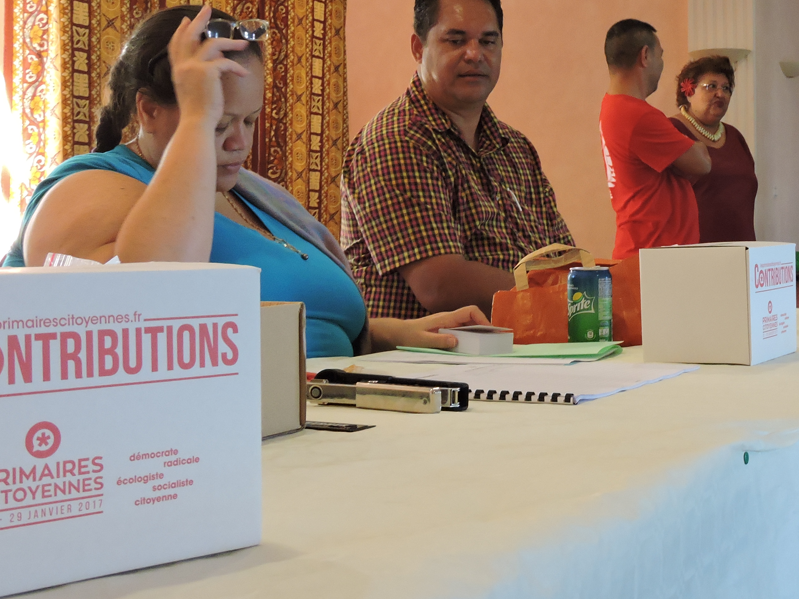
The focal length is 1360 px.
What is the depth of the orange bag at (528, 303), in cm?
210.0
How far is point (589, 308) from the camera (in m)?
1.988
